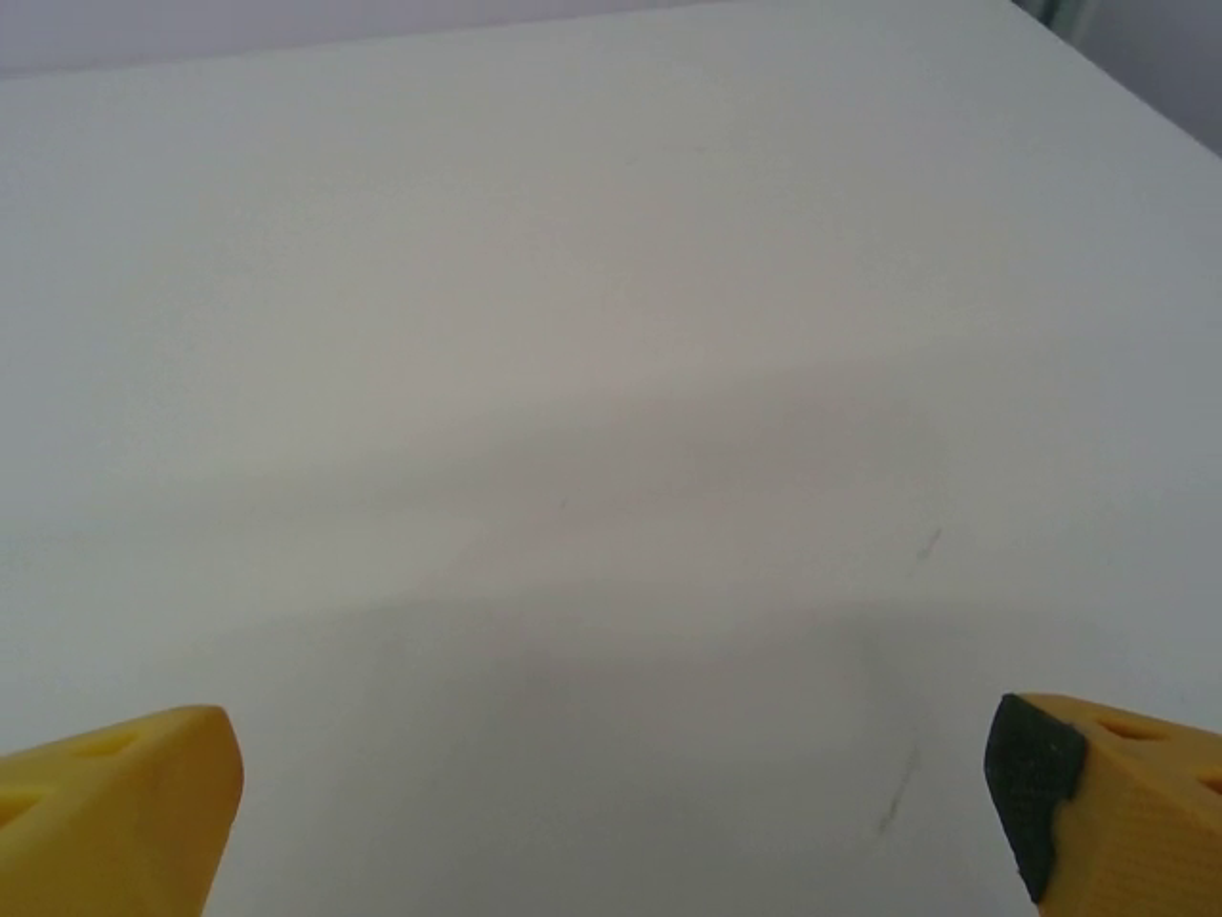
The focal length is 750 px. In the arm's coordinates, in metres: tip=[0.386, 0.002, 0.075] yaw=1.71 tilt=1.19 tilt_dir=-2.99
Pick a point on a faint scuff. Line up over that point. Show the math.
Faint scuff: at (902, 786)
Where the gripper would land: (630, 866)
Error right in the picture ≈ 0.053 m
Error up in the picture ≈ 0.014 m
Picture right, in the arm's axes = (cos(yaw), sin(yaw)) = (cos(1.71), sin(1.71)) = (-0.139, 0.990)
Picture up, in the arm's axes = (-sin(yaw), cos(yaw)) = (-0.990, -0.139)
Move = error right * picture right + error up * picture up = 0.053 * (-0.139, 0.990) + 0.014 * (-0.990, -0.139) = (-0.021, 0.051) m
Target = tip + move = (0.386, 0.002) + (-0.021, 0.051) = (0.365, 0.053) m
Length of the move = sqrt((-0.021)^2 + 0.051^2) = 0.055 m
Lined up to begin with (within 0.02 m)? 0.055 >= 0.02, so no
